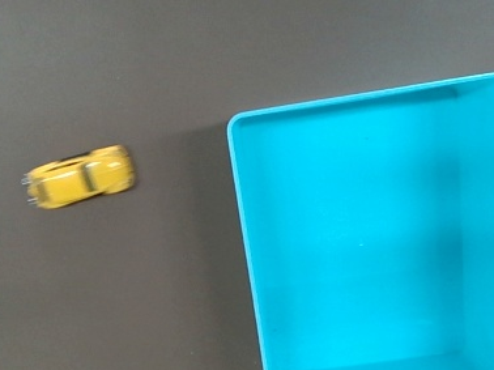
So which one is bigger in real life, the yellow beetle car or the turquoise bin @ 382,196?
(A) the yellow beetle car (B) the turquoise bin
Answer: B
Toward the yellow beetle car @ 59,183, how far does the turquoise bin @ 382,196 need to go in each camera direction: left/right, up/down, forward/back?
(A) left by 33.6 cm, up by 1.3 cm, back by 1.2 cm (B) right by 33.6 cm, up by 1.3 cm, back by 1.2 cm
Answer: A
